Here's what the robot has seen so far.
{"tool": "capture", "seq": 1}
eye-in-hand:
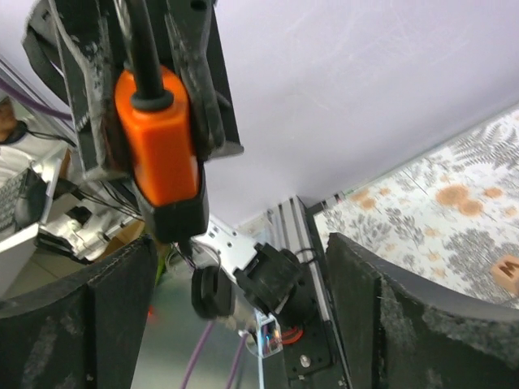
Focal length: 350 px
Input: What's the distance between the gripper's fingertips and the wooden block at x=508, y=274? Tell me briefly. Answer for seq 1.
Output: Approximately 403 mm.
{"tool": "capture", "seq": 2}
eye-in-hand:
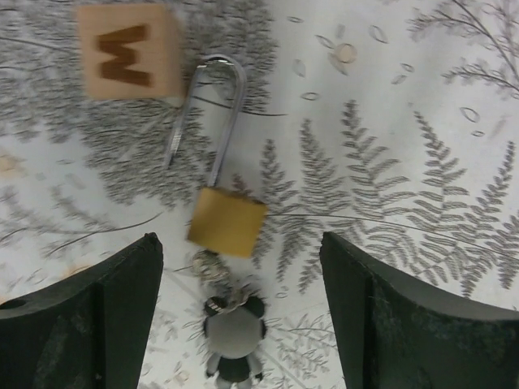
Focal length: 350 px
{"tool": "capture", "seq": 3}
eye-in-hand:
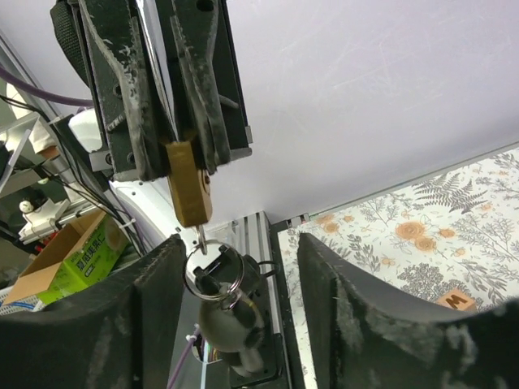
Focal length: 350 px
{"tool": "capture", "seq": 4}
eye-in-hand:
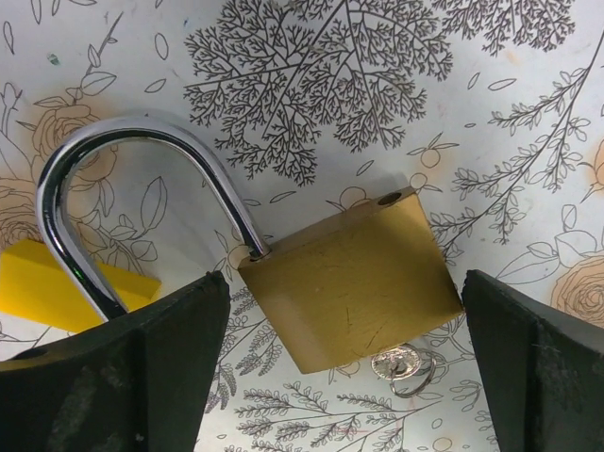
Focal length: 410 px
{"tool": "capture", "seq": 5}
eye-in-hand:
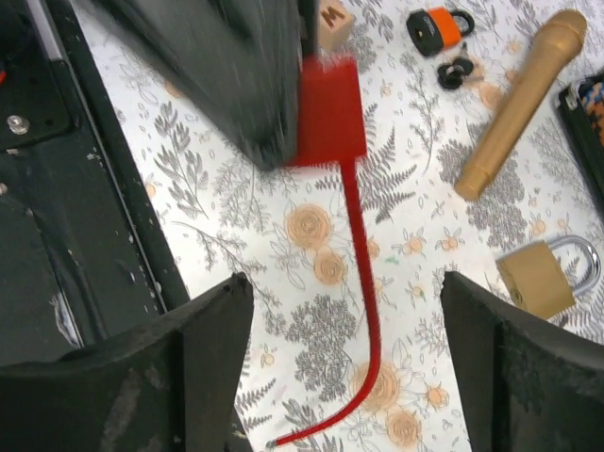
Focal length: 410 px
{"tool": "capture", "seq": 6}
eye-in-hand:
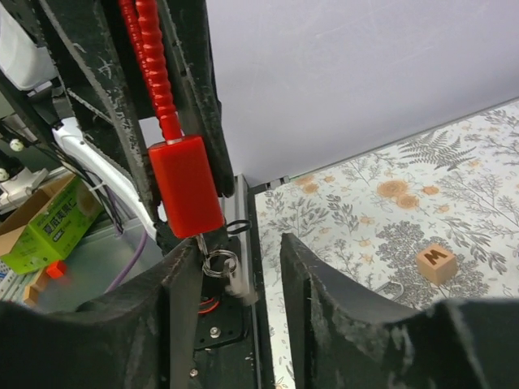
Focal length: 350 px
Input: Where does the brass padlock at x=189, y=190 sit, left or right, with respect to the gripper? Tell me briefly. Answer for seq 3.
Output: Easy: left.
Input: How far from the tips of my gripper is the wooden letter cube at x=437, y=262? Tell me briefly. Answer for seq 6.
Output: My estimate: 324 mm.
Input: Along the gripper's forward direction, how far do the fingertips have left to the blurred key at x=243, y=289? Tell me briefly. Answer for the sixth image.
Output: 140 mm ahead.
